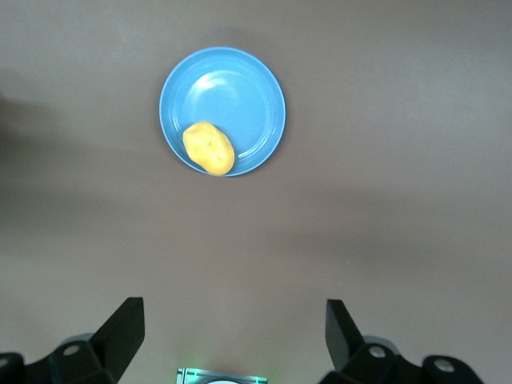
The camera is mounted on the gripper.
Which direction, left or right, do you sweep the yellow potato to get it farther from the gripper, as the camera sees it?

Left.

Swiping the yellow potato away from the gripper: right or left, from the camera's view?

Left.

